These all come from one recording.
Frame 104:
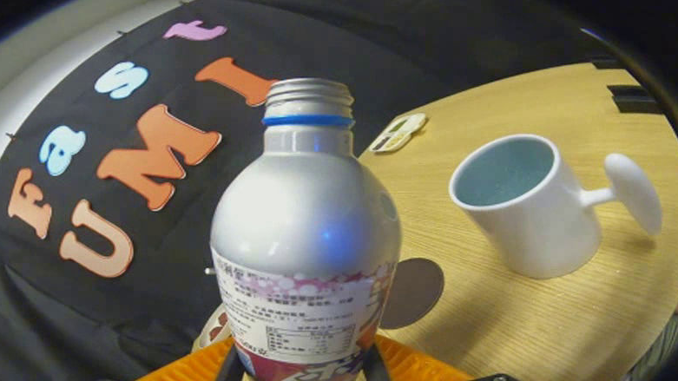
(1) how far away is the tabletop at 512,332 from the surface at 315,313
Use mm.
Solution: The actual distance between the surface at 315,313 and the tabletop at 512,332 is close to 126 millimetres.
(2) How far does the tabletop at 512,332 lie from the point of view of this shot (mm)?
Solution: The tabletop at 512,332 appears at a camera distance of 120 millimetres.
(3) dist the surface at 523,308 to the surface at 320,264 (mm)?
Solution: The surface at 320,264 lies at a distance from the surface at 523,308 of about 137 millimetres.
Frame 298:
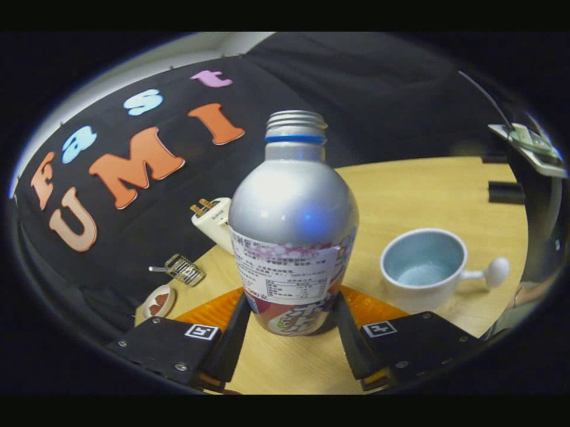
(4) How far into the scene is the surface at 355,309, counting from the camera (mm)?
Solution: The camera sees the surface at 355,309 at a depth of 95 millimetres.
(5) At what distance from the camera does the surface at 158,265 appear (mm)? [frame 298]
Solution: The distance between the lens and the surface at 158,265 is 575 millimetres.
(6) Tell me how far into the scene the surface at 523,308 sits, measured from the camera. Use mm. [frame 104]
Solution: The image puts the surface at 523,308 at a depth of 127 millimetres.
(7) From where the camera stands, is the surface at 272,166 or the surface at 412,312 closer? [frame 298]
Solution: Comparing the surface at 272,166 and the surface at 412,312, the smaller distance from the camera belongs to the surface at 272,166.
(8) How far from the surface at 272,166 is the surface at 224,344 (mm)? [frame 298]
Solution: Going straight from the surface at 224,344 to the surface at 272,166 covers 98 millimetres.
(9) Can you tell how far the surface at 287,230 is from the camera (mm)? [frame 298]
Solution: The distance from the camera to the surface at 287,230 is 75 millimetres.
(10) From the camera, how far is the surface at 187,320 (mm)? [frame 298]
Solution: The distance between the lens and the surface at 187,320 is 82 millimetres.
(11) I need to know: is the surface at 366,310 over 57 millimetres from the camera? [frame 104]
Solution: Yes
